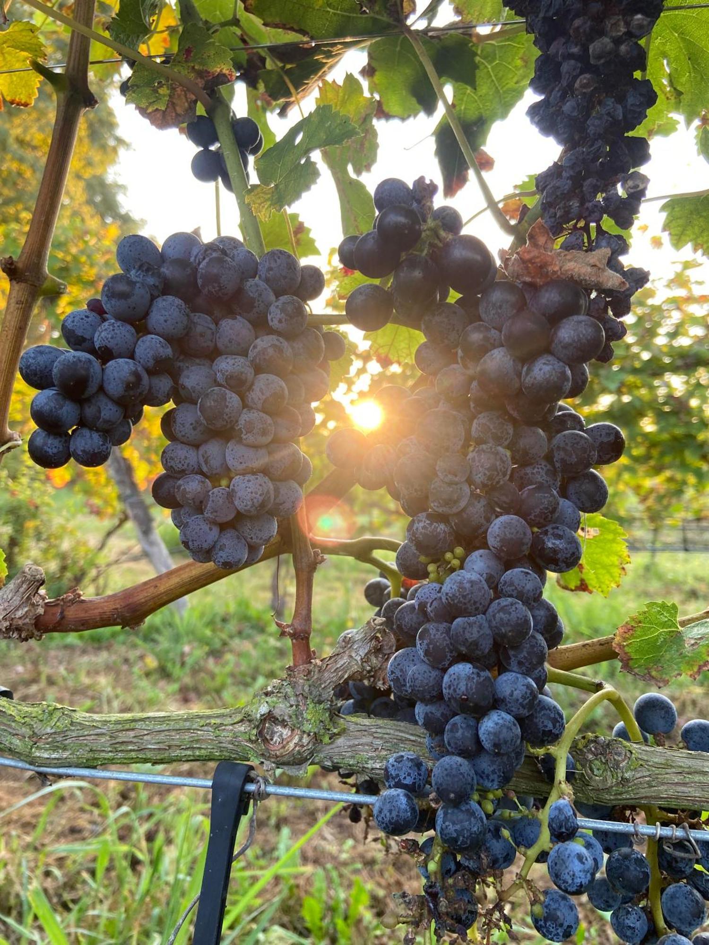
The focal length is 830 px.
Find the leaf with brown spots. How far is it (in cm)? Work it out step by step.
Location: (559, 263)
Edge pixels: (501, 252), (626, 282)
Size in pixels = √((626 − 501)² + (282 − 252)²) = 129 px
Real size ≈ 3.3 cm
Distance from the camera = focal length × real size / size in pixels = 830 × 3.3 / 129 = 21.2 cm
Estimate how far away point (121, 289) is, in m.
0.23
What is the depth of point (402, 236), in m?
0.22
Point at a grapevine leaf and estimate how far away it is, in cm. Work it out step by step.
Location: (484, 101)
Edge pixels: (444, 193), (522, 33)
Size in pixels = √((522 − 444)² + (193 − 33)²) = 178 px
Real size ≈ 7.0 cm
Distance from the camera = focal length × real size / size in pixels = 830 × 7.0 / 178 = 32.6 cm
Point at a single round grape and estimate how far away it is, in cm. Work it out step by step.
Location: (464, 262)
Edge pixels: (458, 235), (471, 292)
Size in pixels = √((471 − 458)² + (292 − 235)²) = 58 px
Real size ≈ 1.6 cm
Distance from the camera = focal length × real size / size in pixels = 830 × 1.6 / 58 = 22.9 cm
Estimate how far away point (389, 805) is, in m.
0.22
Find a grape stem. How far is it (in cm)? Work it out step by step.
Location: (458, 132)
Edge pixels: (405, 26), (507, 232)
Size in pixels = √((507 − 405)² + (232 − 26)²) = 230 px
Real size ≈ 7.6 cm
Distance from the camera = focal length × real size / size in pixels = 830 × 7.6 / 230 = 27.4 cm
